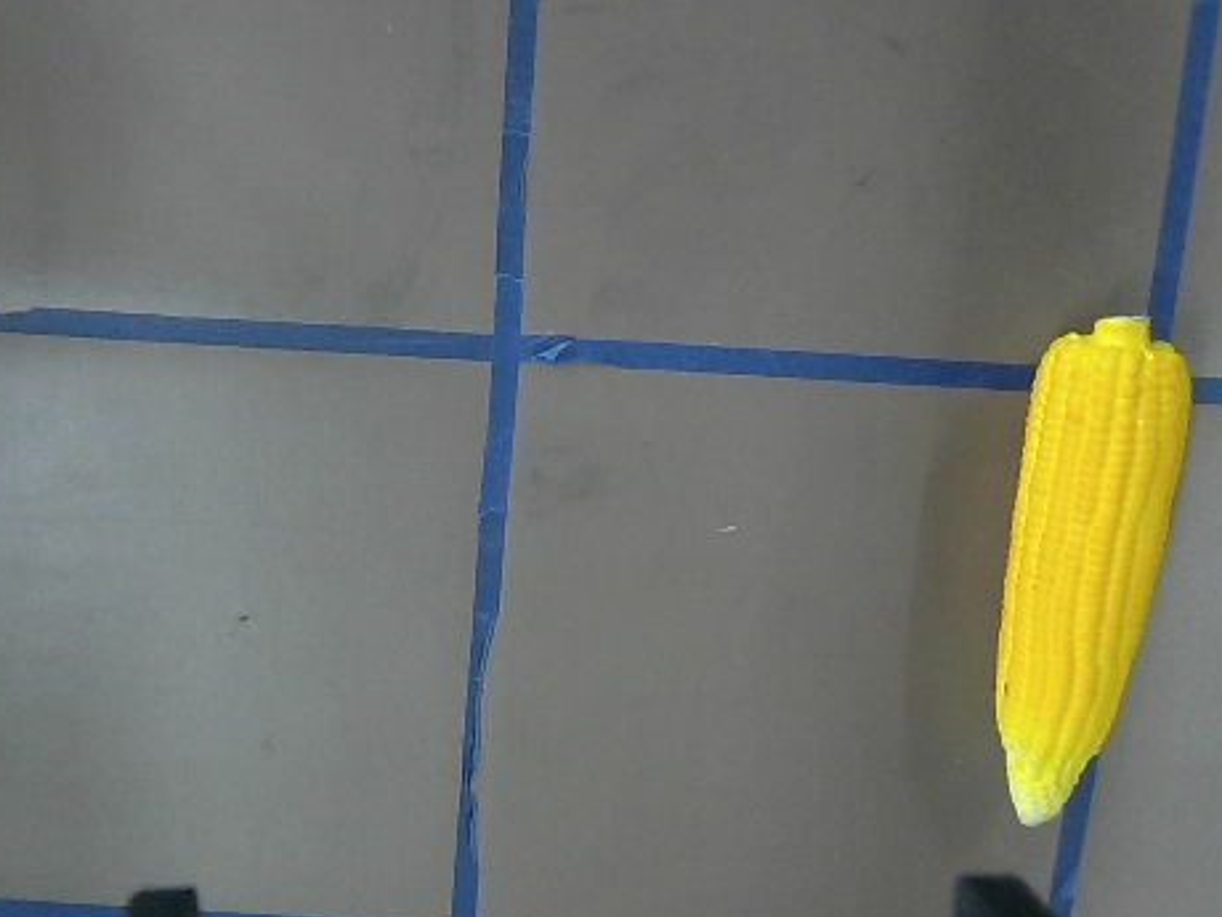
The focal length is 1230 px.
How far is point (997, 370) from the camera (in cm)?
45.1
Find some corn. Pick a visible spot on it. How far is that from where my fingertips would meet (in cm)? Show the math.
Where the fingertips would meet: at (570, 911), depth ≈ 16.0 cm
Corn: at (1114, 389), depth ≈ 40.9 cm
Ahead = object depth - fingertip depth = 40.9 - 16.0 = 24.9 cm
Right of the fingertips ≈ 20.0 cm
Down from the fingertips ≈ -8.3 cm
Total distance = sqrt(ahead^2 + right^2 + down^2) = sqrt(24.9^2 + 20.0^2 + (-8.3)^2) = 33.0 cm
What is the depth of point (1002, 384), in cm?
45.2
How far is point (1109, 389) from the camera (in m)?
0.409
